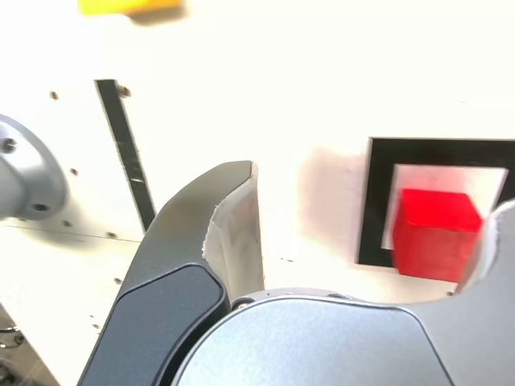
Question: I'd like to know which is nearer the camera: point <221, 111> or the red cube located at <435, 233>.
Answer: the red cube located at <435, 233>

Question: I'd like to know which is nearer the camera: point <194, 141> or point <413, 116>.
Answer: point <413, 116>

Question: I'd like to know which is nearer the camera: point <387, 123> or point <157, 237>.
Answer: point <157, 237>

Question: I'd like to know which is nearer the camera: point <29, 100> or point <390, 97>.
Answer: point <390, 97>

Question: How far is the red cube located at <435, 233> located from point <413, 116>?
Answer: 2.7 inches

